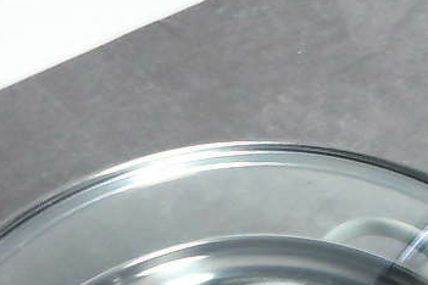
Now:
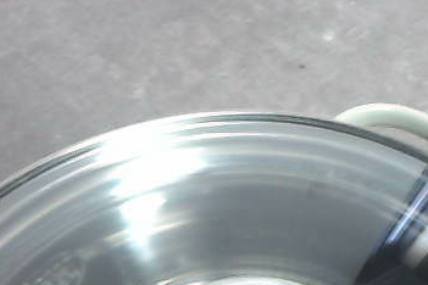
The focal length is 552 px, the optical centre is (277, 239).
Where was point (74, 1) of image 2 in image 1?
[110, 128]
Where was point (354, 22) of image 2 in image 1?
[356, 137]
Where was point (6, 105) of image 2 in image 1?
hidden
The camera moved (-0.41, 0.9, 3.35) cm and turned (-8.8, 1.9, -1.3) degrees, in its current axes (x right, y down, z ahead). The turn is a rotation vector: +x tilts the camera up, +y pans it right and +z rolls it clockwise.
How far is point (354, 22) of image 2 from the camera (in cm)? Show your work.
Same point in image 1: (356, 137)
Lens distortion: small
With the camera's turn undone = (356, 137) rotated by (8.8, -1.9, 1.3) degrees = (344, 48)
Parallax in y = 48 - 22 = 26 px
Pixels from centre = 48 - 239 = -191 px
Depth = (focal length * move down - pixels from centre * move ahead) / parallax = (552 * 0.9 - (-191) * 3.35) / 26 = (496.8 - (-639.85)) / 26 = 1136.65 / 26 = 43.7 cm
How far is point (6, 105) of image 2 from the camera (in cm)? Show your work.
Same point in image 1: hidden, so can't triangulate
Estimated depth: about 39.2 cm
